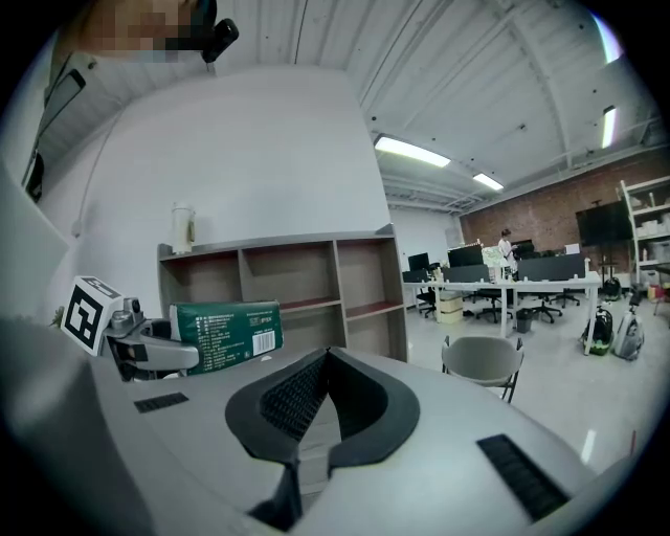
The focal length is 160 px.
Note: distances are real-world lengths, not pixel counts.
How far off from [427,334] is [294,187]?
8.866ft

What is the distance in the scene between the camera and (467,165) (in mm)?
2235

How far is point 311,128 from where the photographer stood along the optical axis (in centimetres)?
68.8

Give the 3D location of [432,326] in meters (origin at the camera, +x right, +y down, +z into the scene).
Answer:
(1.751, 1.073, 2.468)

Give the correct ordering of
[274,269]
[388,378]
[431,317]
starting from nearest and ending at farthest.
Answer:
[388,378] → [274,269] → [431,317]

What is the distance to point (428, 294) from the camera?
3.017m

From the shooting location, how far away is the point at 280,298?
1.941 ft

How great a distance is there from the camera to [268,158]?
614 millimetres

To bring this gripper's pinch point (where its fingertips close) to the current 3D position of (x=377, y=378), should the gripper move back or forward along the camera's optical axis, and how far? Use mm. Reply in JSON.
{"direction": "back", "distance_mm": 39}

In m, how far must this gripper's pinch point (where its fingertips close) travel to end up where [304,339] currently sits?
0.558

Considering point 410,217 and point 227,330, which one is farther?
point 410,217

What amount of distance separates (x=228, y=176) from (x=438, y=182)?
3.893 m

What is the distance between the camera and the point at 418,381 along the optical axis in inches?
2.43

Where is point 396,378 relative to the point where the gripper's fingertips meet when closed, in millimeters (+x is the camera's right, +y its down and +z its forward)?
(38, 3, -40)

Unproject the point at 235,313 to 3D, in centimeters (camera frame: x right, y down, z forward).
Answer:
(-13.9, 6.6, 19.4)

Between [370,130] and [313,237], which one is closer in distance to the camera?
[313,237]

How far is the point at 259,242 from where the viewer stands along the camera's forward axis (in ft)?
1.882

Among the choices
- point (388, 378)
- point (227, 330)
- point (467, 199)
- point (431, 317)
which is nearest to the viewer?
point (388, 378)

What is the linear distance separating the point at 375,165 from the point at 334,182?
0.939 ft

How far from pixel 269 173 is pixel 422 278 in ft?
10.290

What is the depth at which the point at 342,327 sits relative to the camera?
0.527m

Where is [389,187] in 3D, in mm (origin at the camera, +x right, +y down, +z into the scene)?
(1203, -1709, 3150)

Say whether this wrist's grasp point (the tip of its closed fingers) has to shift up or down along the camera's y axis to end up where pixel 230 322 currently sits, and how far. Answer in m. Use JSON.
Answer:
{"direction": "down", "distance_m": 0.024}

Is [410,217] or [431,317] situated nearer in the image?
[431,317]

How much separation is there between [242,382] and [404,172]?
11.098 ft

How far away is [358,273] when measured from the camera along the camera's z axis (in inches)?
26.86

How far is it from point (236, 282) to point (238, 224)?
22.9 cm
